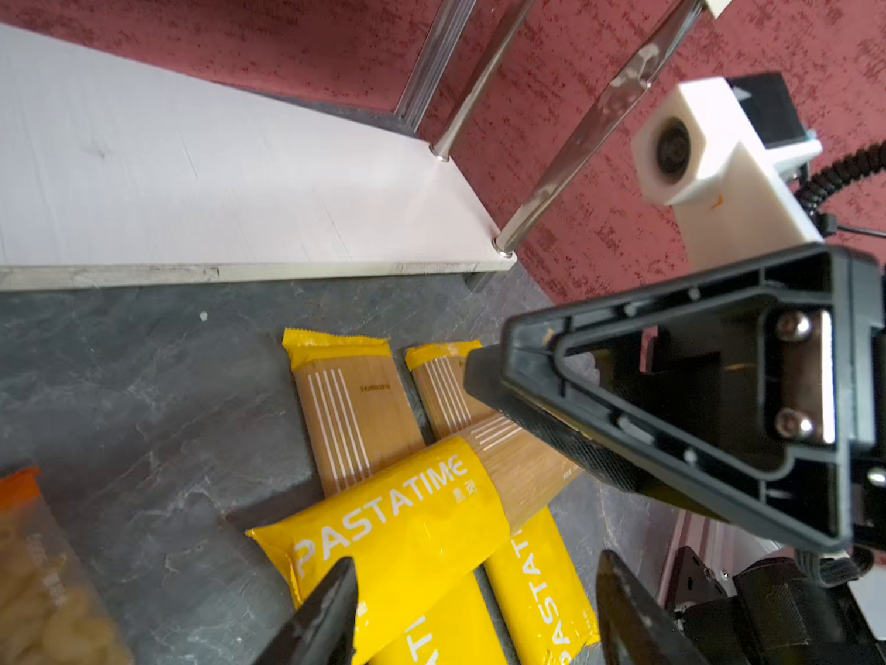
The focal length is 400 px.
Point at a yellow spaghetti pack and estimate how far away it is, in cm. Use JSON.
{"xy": [416, 523], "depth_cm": 24.7}
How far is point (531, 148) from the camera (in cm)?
63.9
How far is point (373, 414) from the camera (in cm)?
30.2
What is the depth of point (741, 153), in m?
0.13
